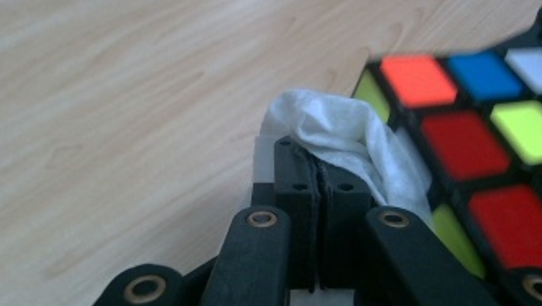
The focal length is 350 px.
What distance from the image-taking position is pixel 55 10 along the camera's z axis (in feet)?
0.90

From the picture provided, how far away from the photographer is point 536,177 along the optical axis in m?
0.07

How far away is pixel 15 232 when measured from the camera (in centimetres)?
17.6

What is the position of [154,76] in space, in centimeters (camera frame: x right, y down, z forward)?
(-8.0, -5.2, 24.3)

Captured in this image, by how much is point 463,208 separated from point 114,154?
0.19m

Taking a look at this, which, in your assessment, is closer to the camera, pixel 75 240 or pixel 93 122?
pixel 75 240

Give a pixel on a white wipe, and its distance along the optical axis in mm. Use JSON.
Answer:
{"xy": [344, 130], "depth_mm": 90}

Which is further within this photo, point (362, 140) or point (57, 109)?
point (57, 109)

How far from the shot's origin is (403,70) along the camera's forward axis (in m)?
0.08

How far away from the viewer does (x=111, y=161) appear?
20.3 cm

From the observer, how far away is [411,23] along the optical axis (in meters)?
0.30

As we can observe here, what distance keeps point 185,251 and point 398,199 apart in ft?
0.42

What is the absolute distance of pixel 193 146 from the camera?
0.21m

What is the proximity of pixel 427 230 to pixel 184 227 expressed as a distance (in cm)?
14.2

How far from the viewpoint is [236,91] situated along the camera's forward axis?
0.791 feet

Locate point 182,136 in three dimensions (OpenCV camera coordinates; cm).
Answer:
(-5.4, -1.0, 21.6)

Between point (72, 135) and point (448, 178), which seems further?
point (72, 135)

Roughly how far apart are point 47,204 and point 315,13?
0.24m
